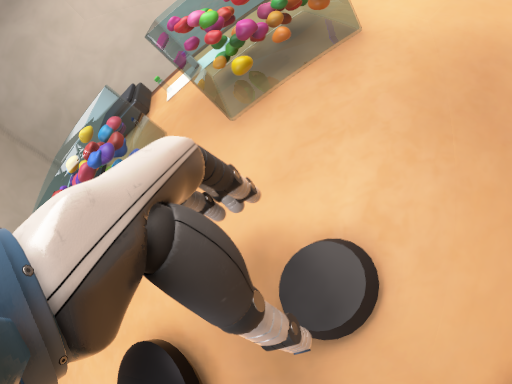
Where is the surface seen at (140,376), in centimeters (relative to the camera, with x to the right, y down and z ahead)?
(-16.5, 26.3, 26.9)

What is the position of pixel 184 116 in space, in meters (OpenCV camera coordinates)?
(-0.193, -0.204, 0.648)

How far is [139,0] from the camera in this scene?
168.0cm

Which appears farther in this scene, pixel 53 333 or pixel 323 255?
pixel 323 255

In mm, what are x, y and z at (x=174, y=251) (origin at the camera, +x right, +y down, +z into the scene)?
(-33, 24, 96)

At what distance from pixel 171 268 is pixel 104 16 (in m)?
2.65

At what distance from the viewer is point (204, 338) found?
11.83 inches

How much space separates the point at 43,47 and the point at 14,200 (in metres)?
1.56

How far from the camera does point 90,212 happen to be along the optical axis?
0.243ft

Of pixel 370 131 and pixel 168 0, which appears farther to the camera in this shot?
pixel 168 0

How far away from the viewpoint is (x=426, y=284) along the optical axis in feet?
0.63

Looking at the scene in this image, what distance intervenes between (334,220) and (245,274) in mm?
188

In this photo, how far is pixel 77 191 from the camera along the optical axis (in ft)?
0.25

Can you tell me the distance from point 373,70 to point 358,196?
0.23 m

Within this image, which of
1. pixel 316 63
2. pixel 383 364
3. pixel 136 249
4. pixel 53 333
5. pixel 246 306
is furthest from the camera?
pixel 316 63

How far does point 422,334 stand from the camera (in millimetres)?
173

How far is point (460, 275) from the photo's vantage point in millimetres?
176

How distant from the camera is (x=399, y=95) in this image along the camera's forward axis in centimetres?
30.3

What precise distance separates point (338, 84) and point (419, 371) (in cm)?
40.8

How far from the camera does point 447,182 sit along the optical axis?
0.723 feet

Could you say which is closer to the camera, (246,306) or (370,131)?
(246,306)

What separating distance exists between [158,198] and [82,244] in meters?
0.04

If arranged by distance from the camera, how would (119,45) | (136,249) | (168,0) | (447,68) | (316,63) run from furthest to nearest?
(119,45) > (168,0) > (316,63) > (447,68) > (136,249)
